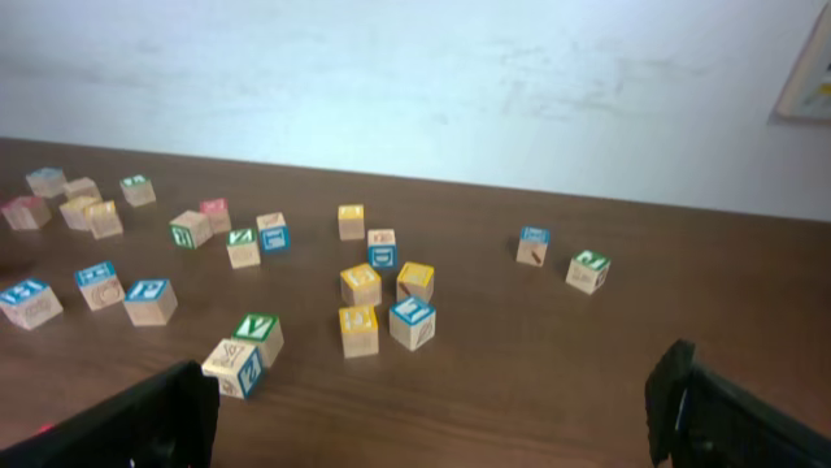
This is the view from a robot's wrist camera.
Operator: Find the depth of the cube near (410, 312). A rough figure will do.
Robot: About 37 cm
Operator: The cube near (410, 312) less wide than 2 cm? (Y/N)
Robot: N
